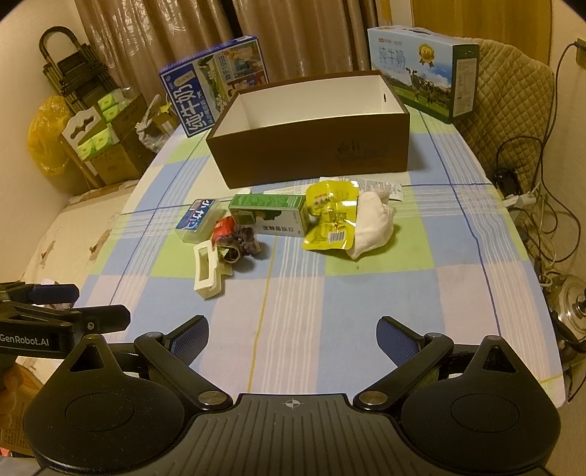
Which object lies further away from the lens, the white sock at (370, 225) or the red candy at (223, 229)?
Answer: The red candy.
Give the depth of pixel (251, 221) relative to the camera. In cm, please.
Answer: 41.6 cm.
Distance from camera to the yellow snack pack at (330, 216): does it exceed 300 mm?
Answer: Yes.
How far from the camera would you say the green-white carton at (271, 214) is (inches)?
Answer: 15.4 in.
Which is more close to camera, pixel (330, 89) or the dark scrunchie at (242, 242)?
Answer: The dark scrunchie at (242, 242).
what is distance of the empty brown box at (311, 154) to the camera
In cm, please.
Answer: 44.2 cm.
